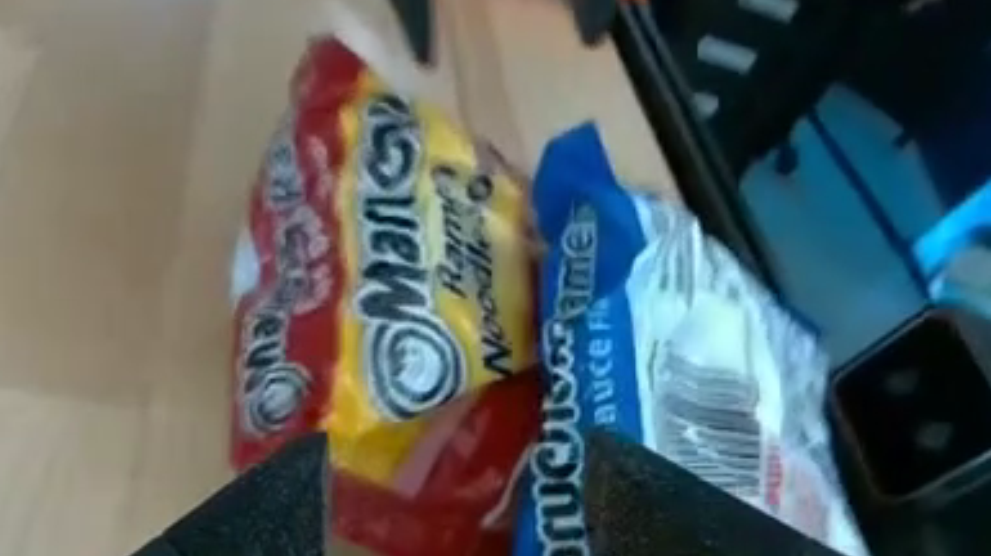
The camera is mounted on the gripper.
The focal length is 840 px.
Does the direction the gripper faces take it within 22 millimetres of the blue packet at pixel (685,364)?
Nope.
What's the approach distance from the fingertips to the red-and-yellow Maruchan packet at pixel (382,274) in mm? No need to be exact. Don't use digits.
Fifty-five millimetres.
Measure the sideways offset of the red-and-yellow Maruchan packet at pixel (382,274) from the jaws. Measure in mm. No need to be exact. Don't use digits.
Nine millimetres to the left.
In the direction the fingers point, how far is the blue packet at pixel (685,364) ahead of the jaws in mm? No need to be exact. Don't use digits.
Forty-four millimetres.
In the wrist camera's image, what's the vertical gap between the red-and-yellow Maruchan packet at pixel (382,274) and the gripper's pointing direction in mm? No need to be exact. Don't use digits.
Nine millimetres up.
